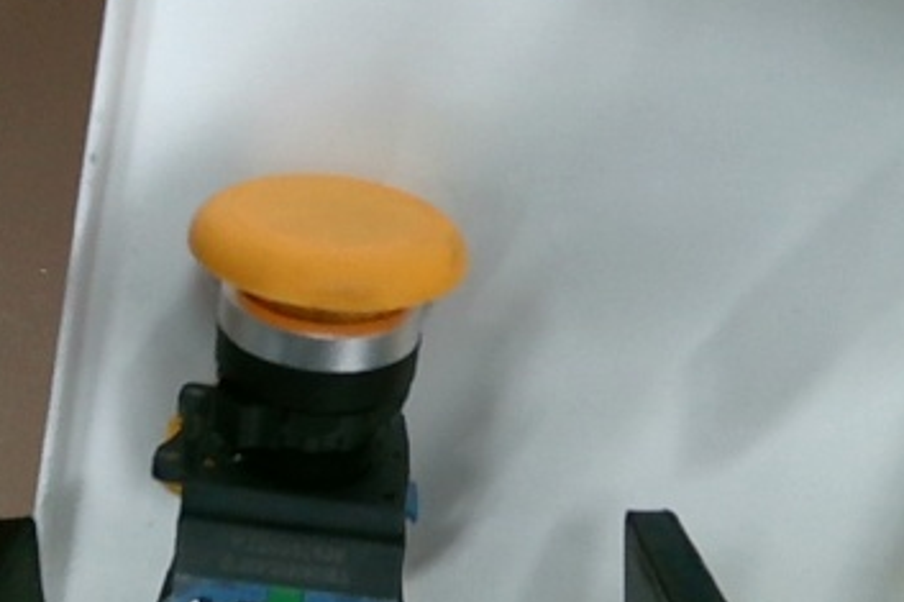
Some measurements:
**What's the real length of the orange cap, longest dimension?**
3.8cm

**Where along the depth axis is the orange cap, counting from the camera?**
13.0cm

